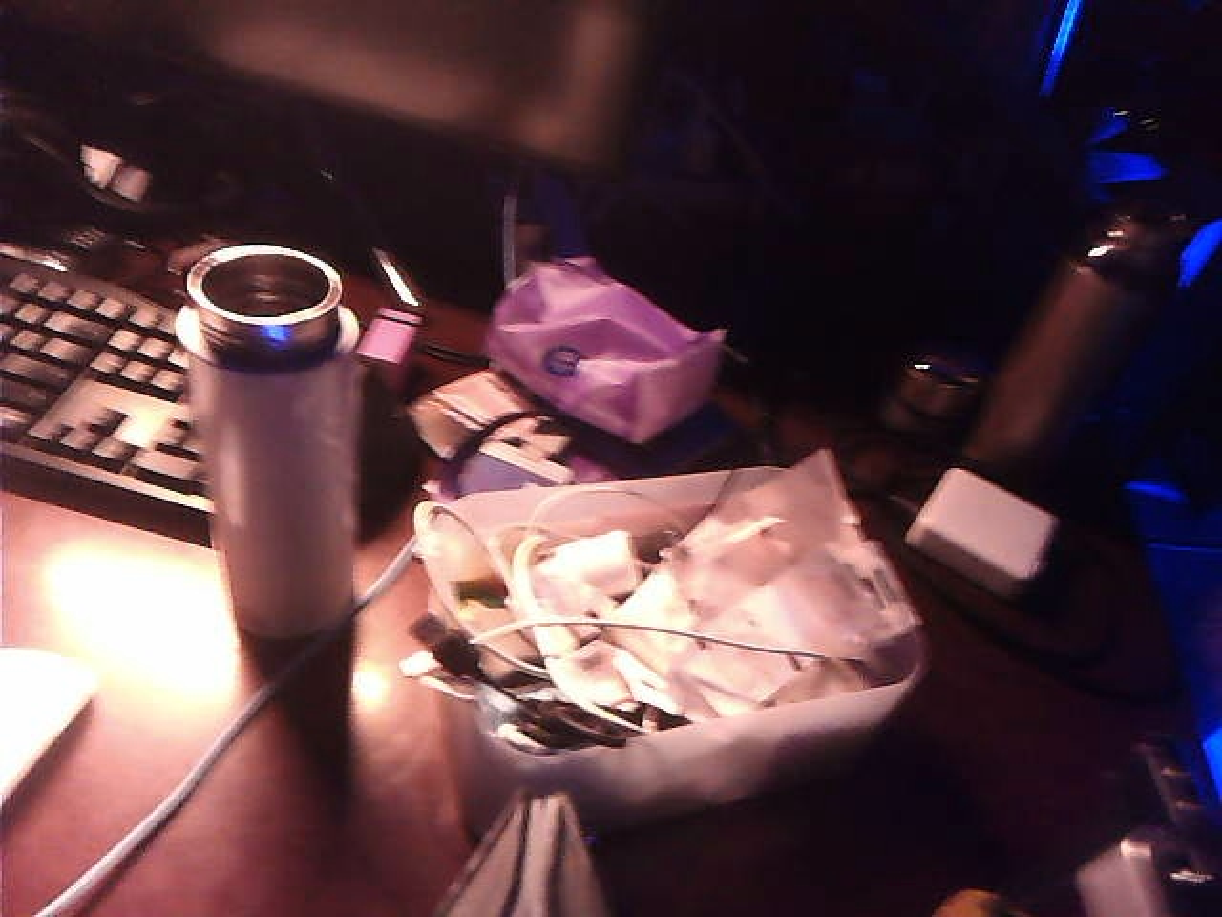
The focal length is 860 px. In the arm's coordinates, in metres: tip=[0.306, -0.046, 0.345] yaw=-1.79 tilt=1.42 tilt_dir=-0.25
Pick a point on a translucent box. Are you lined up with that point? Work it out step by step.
Translucent box: pixel (764, 757)
Where the gripper would land if lowered vertically: below the picture
Gap right in the picture ≈ 0.116 m
Gap up in the picture ≈ 0.188 m
Picture right, in the arm's axes = (cos(yaw), sin(yaw)) = (cos(-1.79), sin(-1.79)) = (-0.217, -0.976)
Picture up, in the arm's axes = (-sin(yaw), cos(yaw)) = (0.976, -0.217)
Move = gap right * picture right + gap up * picture up = 0.116 * (-0.217, -0.976) + 0.188 * (0.976, -0.217) = (0.158, -0.154) m
New position = tip + move = (0.306, -0.046) + (0.158, -0.154) = (0.464, -0.200) m
Length of the move = sqrt(0.158^2 + (-0.154)^2) = 0.221 m
Lined up (within 0.02 m)? 0.221 >= 0.02, so no
